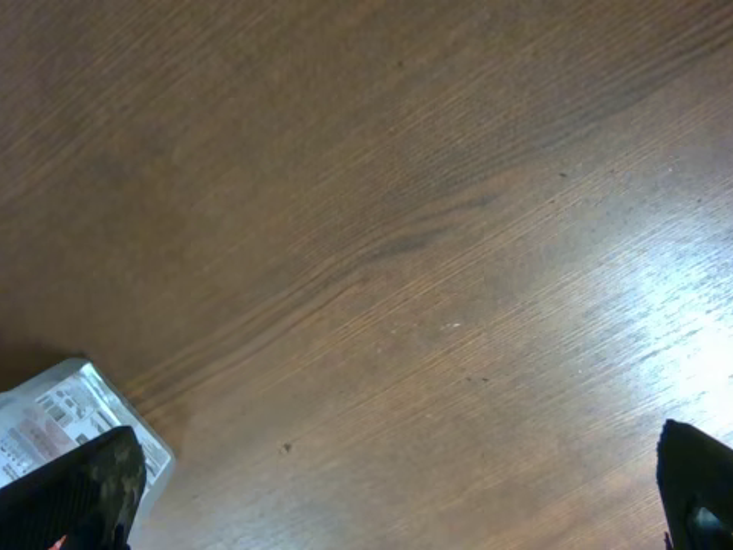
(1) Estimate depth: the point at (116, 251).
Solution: Approximately 34.2 centimetres.
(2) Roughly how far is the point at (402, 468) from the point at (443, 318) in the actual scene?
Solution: Approximately 12.1 centimetres.
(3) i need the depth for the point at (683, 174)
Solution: Approximately 30.4 centimetres.
